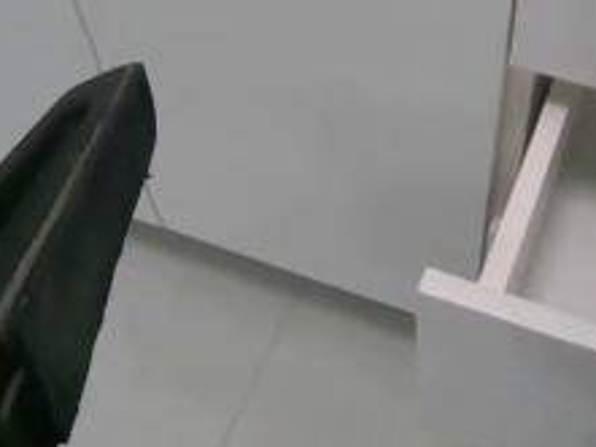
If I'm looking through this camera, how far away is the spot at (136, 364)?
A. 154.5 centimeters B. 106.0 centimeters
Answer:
B
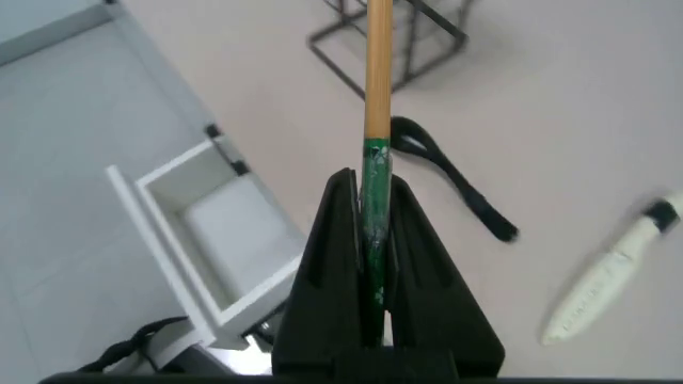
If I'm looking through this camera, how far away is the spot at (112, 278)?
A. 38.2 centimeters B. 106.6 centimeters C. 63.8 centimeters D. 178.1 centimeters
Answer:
B
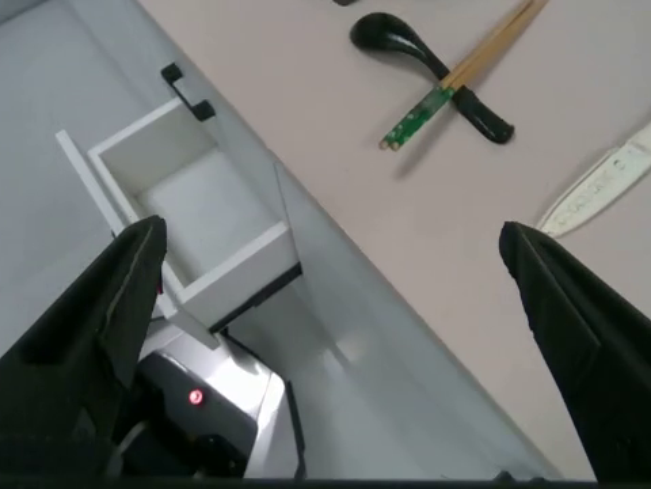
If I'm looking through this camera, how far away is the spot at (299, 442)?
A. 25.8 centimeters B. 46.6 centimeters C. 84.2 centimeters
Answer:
C
